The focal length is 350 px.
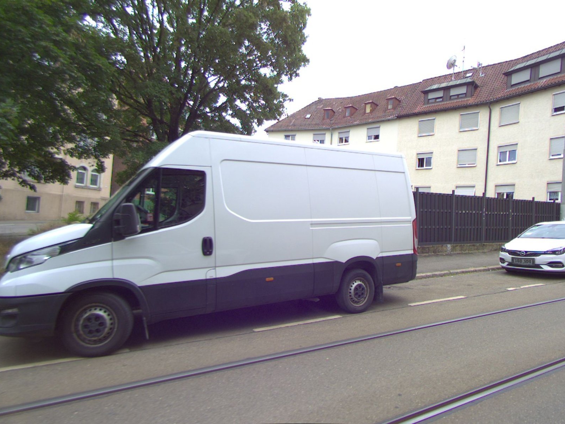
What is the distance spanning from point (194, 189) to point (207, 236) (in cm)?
59

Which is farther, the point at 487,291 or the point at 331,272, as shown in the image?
the point at 487,291

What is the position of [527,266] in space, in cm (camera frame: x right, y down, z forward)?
(634, 135, 864)

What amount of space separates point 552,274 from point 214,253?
908 centimetres

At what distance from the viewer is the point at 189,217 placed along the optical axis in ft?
14.0

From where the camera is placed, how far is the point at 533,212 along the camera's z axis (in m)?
15.5

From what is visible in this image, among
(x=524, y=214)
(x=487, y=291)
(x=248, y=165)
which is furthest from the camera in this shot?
(x=524, y=214)

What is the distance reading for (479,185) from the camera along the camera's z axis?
26.0 m

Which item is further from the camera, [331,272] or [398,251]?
[398,251]

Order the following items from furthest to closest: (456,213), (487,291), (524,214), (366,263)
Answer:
(524,214)
(456,213)
(487,291)
(366,263)

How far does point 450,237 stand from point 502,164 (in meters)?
15.9

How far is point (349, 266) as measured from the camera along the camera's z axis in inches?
225

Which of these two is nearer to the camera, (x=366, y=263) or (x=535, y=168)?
(x=366, y=263)

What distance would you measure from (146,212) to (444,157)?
2861 centimetres

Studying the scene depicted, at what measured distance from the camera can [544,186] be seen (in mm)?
22021

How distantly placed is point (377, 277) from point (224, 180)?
295cm

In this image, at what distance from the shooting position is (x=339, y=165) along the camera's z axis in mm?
5453

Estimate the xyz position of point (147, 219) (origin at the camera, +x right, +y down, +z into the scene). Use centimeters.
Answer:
(-149, 8, 394)

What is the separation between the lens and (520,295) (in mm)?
6349

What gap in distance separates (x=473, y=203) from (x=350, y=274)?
410 inches

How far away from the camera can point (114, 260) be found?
12.7 ft

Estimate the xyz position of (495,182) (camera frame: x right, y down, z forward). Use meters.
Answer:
(15.87, -2.09, 24.97)

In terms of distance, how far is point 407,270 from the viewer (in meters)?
5.94
